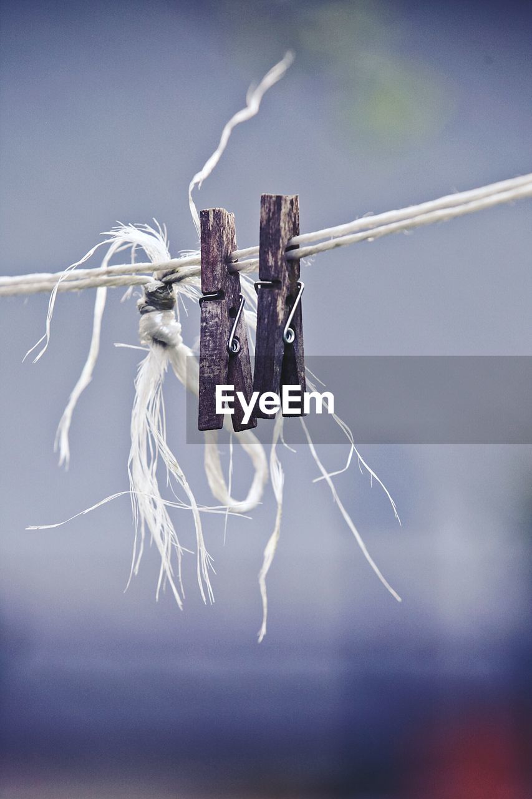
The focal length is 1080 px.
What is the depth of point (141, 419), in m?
0.413
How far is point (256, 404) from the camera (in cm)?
33.1
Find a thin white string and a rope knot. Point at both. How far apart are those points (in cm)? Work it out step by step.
Thin white string: at (233, 122), depth: about 38.6 cm
Rope knot: at (159, 316), depth: about 38.3 cm
Offset in the image plane: about 7.4 cm
Depth offset = 38.6 - 38.3 = 0.3 cm
Total distance = sqrt(offset in the image plane^2 + depth offset^2) = sqrt(7.4^2 + 0.3^2) = 7.4 cm
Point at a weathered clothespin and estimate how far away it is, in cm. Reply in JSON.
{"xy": [222, 323], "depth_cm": 33.8}
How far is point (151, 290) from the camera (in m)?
0.376
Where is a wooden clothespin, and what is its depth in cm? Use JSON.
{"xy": [279, 303], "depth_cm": 32.8}
